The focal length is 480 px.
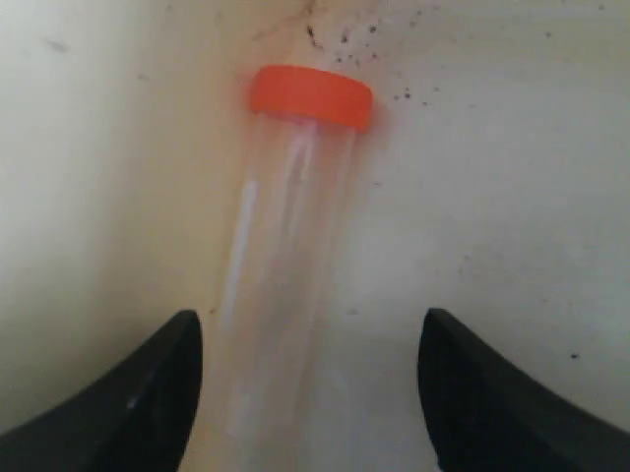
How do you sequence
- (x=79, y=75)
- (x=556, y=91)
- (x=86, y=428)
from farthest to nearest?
1. (x=556, y=91)
2. (x=79, y=75)
3. (x=86, y=428)

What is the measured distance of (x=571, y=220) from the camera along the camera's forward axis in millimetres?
122

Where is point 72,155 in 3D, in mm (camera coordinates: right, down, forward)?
(-47, -12, 96)

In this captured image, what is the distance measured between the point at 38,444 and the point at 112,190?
0.057m

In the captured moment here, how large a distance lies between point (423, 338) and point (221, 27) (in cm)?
9.1

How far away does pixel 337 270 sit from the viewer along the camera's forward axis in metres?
0.144

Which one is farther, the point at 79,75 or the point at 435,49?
the point at 435,49

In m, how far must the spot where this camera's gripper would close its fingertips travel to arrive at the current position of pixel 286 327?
0.028

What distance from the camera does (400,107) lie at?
0.461 ft

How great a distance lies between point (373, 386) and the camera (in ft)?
0.452

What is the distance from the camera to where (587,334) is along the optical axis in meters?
0.119

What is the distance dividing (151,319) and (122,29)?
0.228ft

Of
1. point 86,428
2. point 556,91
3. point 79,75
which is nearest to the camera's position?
point 86,428

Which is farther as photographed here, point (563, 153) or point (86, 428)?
point (563, 153)

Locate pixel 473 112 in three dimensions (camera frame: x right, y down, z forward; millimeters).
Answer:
(44, -28, 133)

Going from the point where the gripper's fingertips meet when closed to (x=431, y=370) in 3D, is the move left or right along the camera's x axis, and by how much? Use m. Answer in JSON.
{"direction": "right", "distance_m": 0.027}

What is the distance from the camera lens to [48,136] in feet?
0.300

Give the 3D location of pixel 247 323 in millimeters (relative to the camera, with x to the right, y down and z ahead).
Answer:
(-20, 33, 147)

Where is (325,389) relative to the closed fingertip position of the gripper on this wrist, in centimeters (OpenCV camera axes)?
(0.4, 1.9, 2.2)

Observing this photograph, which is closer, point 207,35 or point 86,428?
point 86,428

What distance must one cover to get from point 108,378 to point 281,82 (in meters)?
0.082

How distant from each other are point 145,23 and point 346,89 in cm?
5.2

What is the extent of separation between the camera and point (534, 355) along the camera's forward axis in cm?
12.3

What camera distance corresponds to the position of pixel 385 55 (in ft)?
0.469

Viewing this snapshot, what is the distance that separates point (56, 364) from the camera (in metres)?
0.104

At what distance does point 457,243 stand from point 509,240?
0.013 metres

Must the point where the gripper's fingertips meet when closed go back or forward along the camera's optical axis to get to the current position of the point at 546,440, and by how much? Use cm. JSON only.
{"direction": "back", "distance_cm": 5.3}
